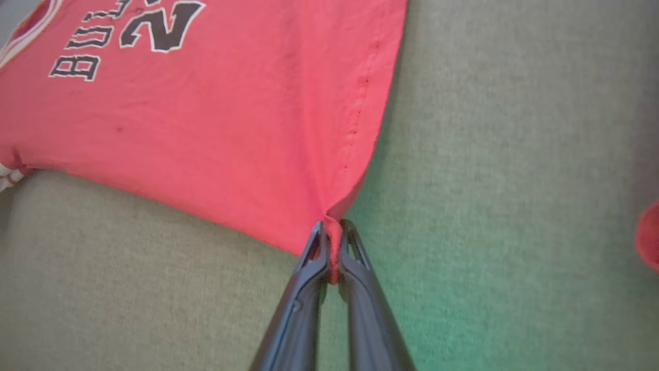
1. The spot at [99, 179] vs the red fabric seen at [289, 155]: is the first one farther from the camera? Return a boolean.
true
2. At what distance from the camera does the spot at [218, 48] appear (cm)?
Relative to the camera, the spot at [218, 48] sits at a depth of 17.5 centimetres.
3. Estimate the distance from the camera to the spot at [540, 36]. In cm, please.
The camera sees the spot at [540, 36] at a depth of 13.3 centimetres.
